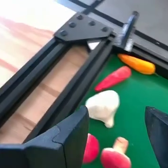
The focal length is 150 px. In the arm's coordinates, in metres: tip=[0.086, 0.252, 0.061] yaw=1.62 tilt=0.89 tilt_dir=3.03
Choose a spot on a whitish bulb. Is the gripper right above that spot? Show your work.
Whitish bulb: at (103, 106)
Spot straight below the gripper: (100, 134)
Gap right in the image ≈ -0.002 m
Gap up in the image ≈ 0.023 m
Image right, in the arm's axes = (cos(yaw), sin(yaw)) = (cos(1.62), sin(1.62)) = (-0.049, 0.999)
Image up, in the arm's axes = (-sin(yaw), cos(yaw)) = (-0.999, -0.049)
Move = gap right * image right + gap up * image up = -0.002 * (-0.049, 0.999) + 0.023 * (-0.999, -0.049) = (-0.023, -0.003) m
New position = tip + move = (0.086, 0.252) + (-0.023, -0.003) = (0.063, 0.249) m
Distance to move = sqrt((-0.023)^2 + (-0.003)^2) = 0.023 m
Lined up (within 0.02 m)? 0.023 >= 0.02, so no
